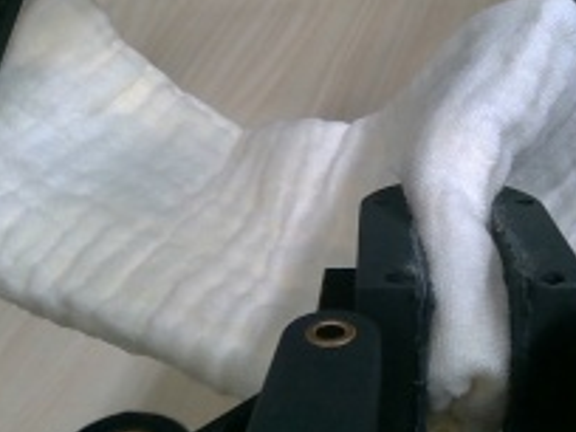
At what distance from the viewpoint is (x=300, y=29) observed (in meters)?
0.392

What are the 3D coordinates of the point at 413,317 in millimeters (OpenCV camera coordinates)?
(17, 13, 79)

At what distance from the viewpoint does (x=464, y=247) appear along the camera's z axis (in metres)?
0.092

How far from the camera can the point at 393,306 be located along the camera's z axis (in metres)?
0.079

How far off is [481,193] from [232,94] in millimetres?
275

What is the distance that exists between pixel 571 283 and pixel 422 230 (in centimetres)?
2.8

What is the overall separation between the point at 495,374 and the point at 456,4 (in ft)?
1.247

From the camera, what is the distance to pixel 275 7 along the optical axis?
0.405 meters

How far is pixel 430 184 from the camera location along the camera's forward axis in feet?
0.340

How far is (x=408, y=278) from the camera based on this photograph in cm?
8.2

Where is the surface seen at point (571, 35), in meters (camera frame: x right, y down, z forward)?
(0.063, -0.040, 0.127)

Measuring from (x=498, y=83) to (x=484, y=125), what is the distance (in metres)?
0.013

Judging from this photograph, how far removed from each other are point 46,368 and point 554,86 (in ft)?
0.769

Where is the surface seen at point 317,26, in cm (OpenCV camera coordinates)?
(2.0, -12.2, 39.4)

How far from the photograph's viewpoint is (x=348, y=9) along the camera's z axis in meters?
0.404

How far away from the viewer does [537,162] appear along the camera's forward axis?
11.8 centimetres

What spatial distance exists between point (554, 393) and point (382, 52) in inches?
13.09

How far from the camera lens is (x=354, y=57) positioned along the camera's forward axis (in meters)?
0.379
